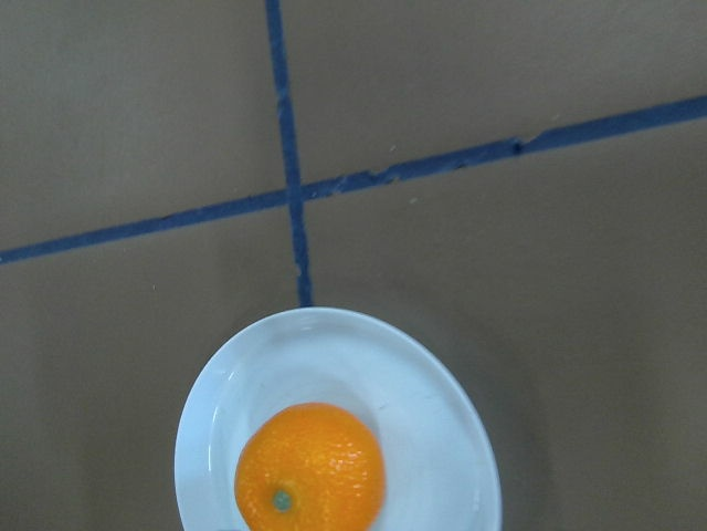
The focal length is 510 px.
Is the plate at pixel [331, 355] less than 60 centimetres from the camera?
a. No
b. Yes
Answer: b. Yes
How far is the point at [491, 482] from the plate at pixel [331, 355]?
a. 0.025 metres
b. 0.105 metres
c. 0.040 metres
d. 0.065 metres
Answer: b. 0.105 metres
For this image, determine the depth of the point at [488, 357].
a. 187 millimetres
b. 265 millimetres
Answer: b. 265 millimetres
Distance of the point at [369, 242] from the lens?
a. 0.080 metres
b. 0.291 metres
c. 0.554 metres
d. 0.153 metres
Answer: b. 0.291 metres
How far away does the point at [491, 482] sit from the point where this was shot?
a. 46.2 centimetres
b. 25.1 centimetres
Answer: b. 25.1 centimetres
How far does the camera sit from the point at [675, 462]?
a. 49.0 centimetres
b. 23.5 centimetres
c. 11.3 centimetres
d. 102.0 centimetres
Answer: b. 23.5 centimetres
